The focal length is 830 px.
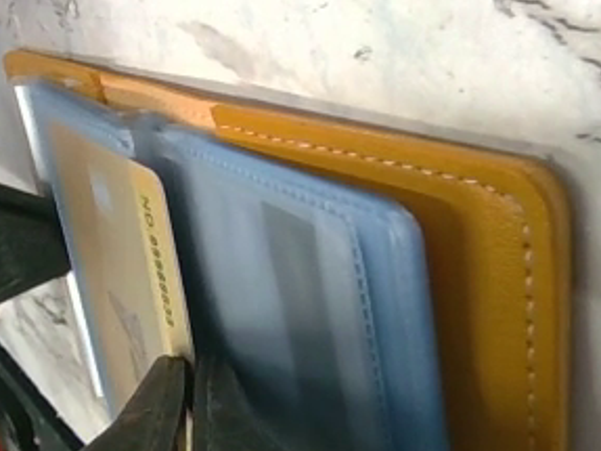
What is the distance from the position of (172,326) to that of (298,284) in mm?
43

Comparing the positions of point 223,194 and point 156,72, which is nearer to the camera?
point 223,194

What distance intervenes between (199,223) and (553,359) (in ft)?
0.207

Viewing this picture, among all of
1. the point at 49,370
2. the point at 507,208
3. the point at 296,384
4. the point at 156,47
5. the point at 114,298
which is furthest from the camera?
the point at 49,370

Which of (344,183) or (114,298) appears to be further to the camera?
(114,298)

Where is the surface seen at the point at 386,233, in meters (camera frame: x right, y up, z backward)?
(0.009, -0.001, -0.092)

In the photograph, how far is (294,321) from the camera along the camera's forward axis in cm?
11.6

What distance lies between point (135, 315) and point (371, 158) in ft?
0.265

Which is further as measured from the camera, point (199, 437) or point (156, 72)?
point (156, 72)

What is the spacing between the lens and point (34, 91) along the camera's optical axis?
0.184 m

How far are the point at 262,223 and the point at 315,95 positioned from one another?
0.062 feet

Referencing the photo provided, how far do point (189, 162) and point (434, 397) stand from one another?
55 millimetres

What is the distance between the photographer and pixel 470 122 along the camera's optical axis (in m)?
0.091

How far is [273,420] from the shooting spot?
5.18 inches

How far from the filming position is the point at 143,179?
13.7cm

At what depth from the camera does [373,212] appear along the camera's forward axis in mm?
94

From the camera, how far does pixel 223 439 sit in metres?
0.099

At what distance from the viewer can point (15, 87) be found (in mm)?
200

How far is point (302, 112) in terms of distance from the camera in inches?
4.49

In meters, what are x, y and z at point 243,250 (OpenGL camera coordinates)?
(-0.009, -0.004, -0.122)

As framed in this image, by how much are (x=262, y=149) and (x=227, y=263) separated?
2.0cm

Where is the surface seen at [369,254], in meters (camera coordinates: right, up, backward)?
(0.008, -0.003, -0.096)

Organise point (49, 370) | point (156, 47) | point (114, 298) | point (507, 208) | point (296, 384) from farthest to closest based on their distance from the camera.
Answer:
point (49, 370), point (114, 298), point (156, 47), point (296, 384), point (507, 208)
